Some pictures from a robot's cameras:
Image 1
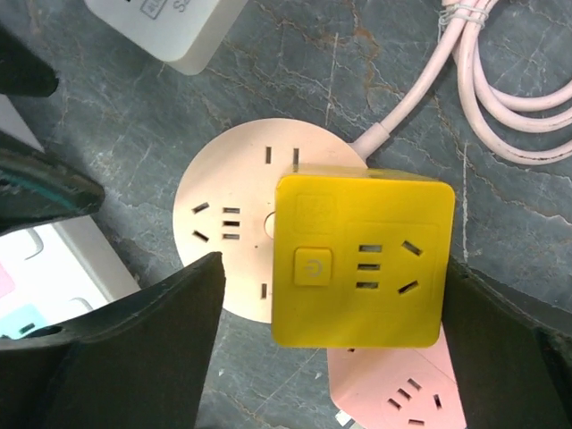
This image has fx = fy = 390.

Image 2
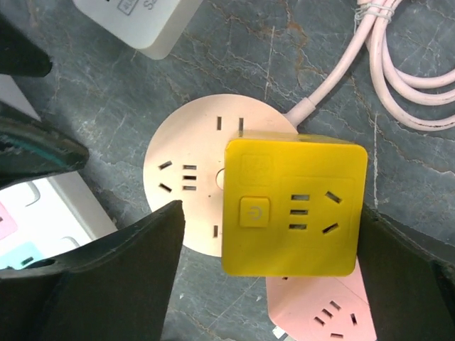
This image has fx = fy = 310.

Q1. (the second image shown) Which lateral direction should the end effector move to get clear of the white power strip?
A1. right

